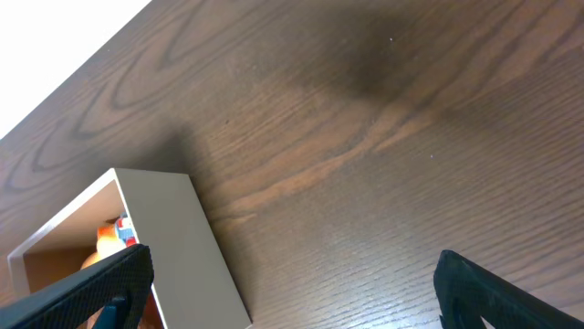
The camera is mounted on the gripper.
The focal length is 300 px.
(1) Lateral shift needed to align the end effector with the box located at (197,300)?
A. right by 83 mm
B. left by 83 mm
Solution: B. left by 83 mm
(2) how far ahead of the gripper tips is the box along its axis
A. 167 mm
B. 116 mm
Solution: B. 116 mm
